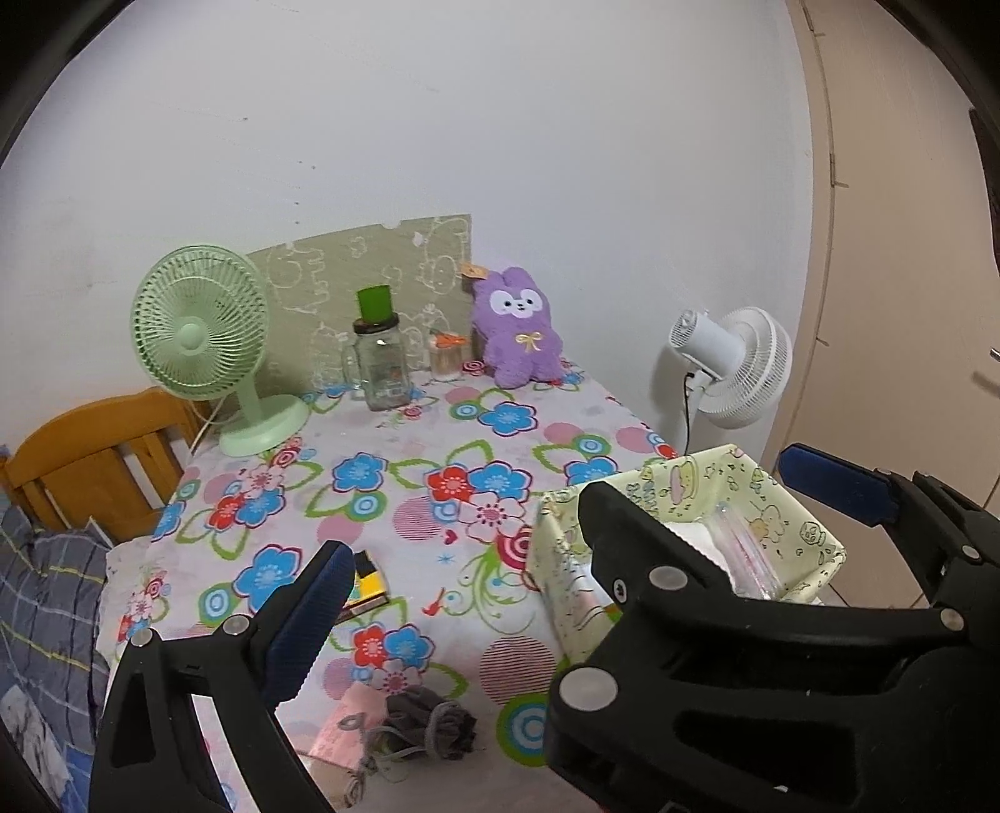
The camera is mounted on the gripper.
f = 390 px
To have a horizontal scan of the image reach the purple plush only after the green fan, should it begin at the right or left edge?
left

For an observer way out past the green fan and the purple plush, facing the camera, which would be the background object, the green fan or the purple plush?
the green fan

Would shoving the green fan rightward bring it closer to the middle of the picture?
yes

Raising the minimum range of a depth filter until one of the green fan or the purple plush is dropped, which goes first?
the green fan

